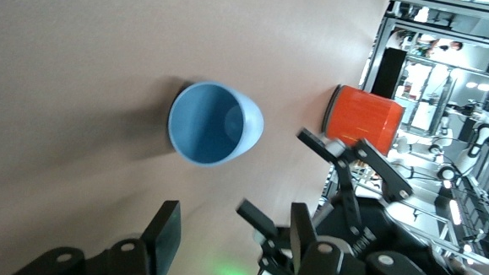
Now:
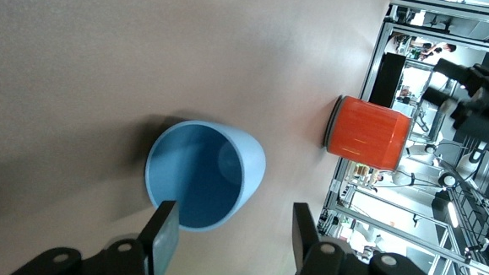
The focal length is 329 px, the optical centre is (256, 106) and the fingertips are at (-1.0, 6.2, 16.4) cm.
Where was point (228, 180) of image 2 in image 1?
[231, 139]
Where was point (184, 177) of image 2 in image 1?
[197, 131]
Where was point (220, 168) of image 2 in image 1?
[226, 128]
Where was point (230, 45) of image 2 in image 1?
[235, 29]
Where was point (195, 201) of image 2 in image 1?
[206, 142]
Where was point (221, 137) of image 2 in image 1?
[230, 99]
